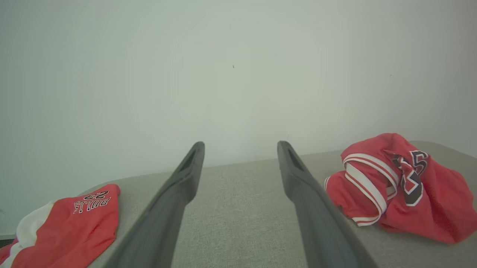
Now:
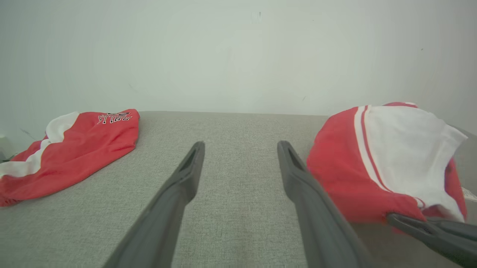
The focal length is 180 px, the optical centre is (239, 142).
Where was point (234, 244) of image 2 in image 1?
out of view
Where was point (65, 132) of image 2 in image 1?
[37, 231]
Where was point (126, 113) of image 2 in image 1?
[105, 192]
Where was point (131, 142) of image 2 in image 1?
[111, 233]
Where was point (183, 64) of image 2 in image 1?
[163, 122]
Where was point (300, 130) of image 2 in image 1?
hidden
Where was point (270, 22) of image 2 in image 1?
[242, 74]
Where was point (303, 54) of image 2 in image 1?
[279, 97]
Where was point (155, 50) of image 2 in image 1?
[133, 113]
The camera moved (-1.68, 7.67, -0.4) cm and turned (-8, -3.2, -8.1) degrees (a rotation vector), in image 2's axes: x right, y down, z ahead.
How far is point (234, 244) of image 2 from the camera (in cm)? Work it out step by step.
In image 1: out of view, so can't triangulate
Depth ≈ 19.0 cm
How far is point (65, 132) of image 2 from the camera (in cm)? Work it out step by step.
In image 1: (37, 231)
Lens distortion: too large to triangulate
Depth ≈ 30.7 cm
